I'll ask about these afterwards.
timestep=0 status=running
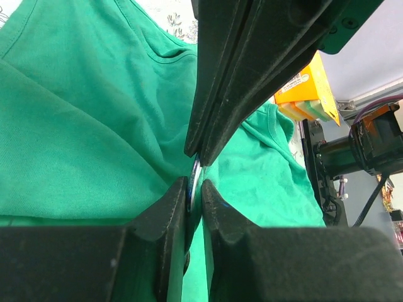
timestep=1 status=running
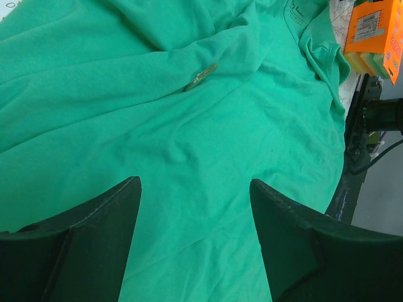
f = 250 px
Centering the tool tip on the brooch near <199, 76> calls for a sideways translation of 0.004m right.
